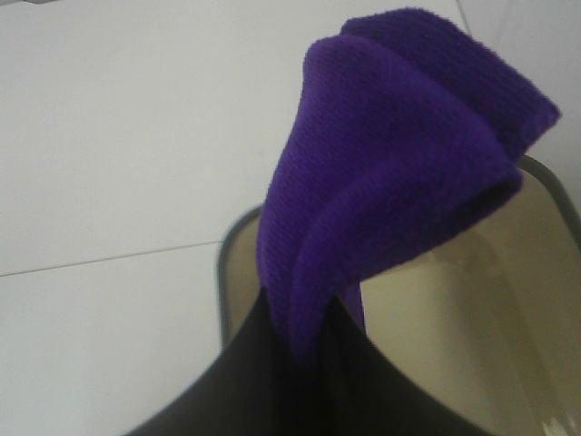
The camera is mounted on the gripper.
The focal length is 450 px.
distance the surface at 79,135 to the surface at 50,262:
16 cm
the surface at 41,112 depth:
59 cm
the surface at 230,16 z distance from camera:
59 cm
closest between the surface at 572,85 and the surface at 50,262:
The surface at 572,85
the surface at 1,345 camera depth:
51 cm
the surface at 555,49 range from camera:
45 cm
